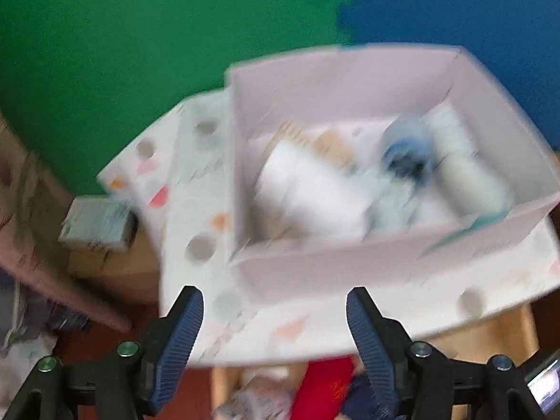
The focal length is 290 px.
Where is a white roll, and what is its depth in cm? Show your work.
Pixel: (322, 202)
Edges: (264, 166), (368, 229)
Apparent size = √((368 − 264)² + (229 − 166)²) = 122 px
Real size ≈ 8.7 cm
Depth = focal length × real size / apparent size = 290 × 8.7 / 122 = 20.7 cm
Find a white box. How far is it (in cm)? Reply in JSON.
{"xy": [330, 86], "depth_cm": 32.7}
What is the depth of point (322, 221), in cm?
20.0
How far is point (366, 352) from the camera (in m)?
0.085
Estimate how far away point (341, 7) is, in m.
0.355
